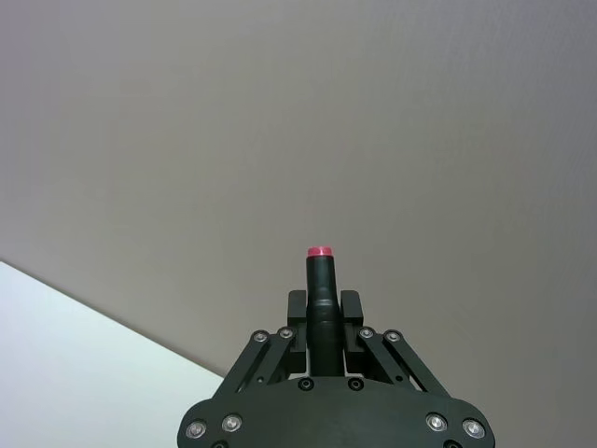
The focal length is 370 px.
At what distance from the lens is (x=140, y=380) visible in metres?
0.357

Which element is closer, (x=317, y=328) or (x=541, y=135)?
(x=317, y=328)

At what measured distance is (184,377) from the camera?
372 millimetres

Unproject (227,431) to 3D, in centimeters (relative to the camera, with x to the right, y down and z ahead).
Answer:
(-2.0, 5.8, 10.1)

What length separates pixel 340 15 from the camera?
25.5cm

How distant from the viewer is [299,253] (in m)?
0.315

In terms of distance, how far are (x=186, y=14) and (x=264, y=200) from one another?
6.54 inches

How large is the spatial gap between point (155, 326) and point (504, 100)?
0.393 metres

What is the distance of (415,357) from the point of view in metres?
0.132

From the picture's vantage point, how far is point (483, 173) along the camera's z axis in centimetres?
24.5

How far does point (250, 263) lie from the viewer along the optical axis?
0.337 metres

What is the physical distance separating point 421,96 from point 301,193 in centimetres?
11.5

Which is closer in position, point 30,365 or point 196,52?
point 196,52

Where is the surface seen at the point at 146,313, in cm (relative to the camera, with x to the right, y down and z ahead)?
(-17.2, 10.0, 40.9)

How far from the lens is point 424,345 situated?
0.958 feet

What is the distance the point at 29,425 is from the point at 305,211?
0.282m

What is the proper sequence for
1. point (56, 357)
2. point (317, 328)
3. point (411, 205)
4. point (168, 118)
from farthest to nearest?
point (56, 357), point (168, 118), point (411, 205), point (317, 328)

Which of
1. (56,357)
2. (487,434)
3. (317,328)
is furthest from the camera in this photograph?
(56,357)

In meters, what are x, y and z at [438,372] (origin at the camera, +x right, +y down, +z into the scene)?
(0.112, 0.120, 0.294)

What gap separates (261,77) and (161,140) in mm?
119

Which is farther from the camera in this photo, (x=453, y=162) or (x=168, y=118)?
(x=168, y=118)

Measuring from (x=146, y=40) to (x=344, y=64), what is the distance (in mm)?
183

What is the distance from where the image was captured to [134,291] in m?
0.408
